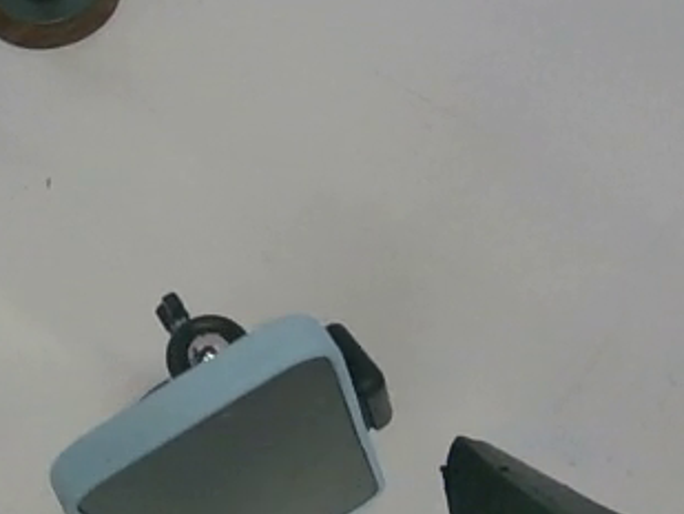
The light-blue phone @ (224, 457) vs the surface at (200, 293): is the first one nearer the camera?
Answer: yes
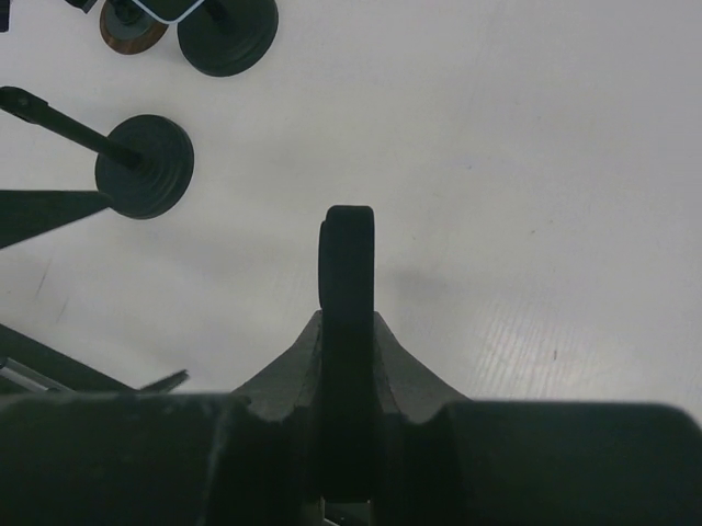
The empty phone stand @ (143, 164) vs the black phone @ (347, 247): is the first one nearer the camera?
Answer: no
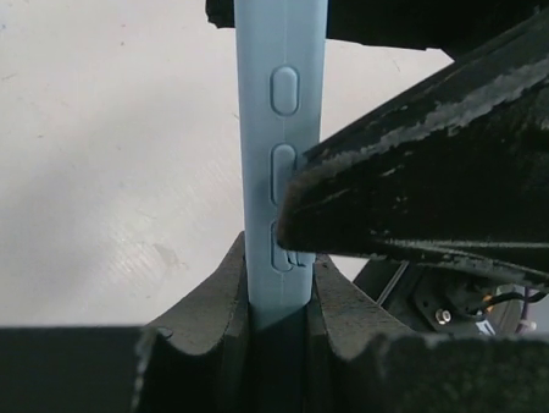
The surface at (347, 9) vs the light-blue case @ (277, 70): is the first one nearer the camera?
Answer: no
